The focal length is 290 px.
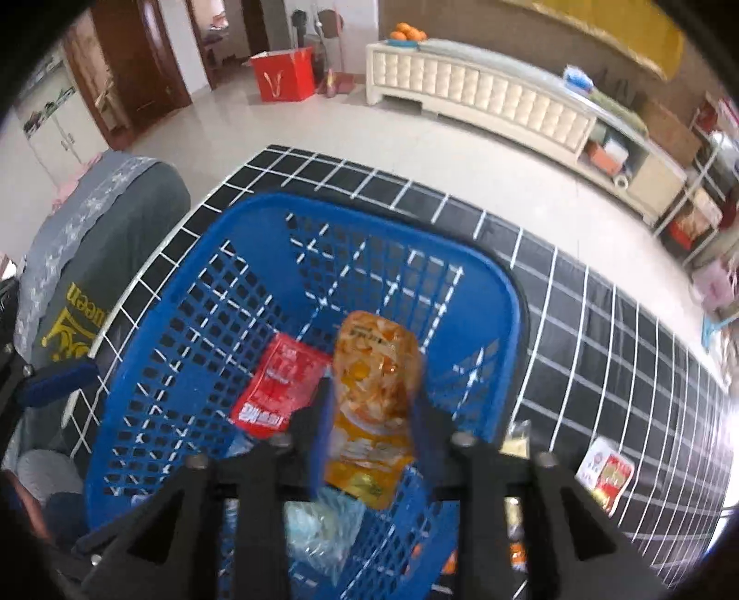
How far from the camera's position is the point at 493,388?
0.341 ft

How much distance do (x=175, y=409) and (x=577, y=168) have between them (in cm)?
159.8

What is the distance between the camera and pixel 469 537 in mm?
41

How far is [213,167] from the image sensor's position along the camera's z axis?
3.587 feet

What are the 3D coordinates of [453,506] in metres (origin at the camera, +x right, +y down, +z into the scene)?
(0.030, 0.071, 0.084)

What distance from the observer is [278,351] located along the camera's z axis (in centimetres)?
23.0

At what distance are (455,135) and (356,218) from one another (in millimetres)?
1312

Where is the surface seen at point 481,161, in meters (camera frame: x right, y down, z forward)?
(0.473, -0.651, 1.017)

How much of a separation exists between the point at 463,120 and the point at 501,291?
56.19 inches

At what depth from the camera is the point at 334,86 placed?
132.1 centimetres

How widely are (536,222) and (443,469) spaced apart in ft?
3.528

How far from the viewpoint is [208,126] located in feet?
4.363

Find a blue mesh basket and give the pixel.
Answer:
(259, 200)

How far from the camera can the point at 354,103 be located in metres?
1.276

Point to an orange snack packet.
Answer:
[374,365]

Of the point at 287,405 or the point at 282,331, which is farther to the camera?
the point at 282,331

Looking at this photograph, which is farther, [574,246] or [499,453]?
[574,246]

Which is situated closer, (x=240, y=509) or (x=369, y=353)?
(x=240, y=509)

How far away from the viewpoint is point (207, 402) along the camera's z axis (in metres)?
0.174

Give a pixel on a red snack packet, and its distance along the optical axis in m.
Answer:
(282, 388), 0.220 m
